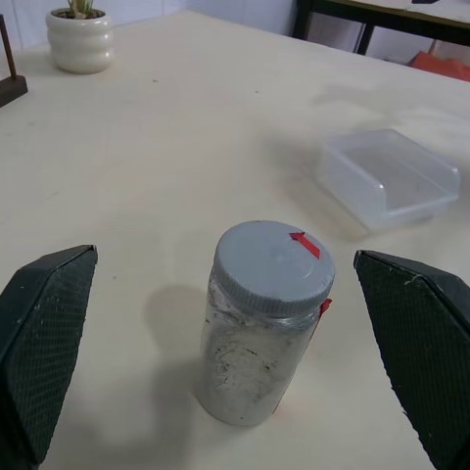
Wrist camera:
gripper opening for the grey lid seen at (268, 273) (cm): 4.7
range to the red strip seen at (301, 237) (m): 0.167
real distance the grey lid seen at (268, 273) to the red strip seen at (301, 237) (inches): 1.1
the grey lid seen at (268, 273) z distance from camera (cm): 15.1
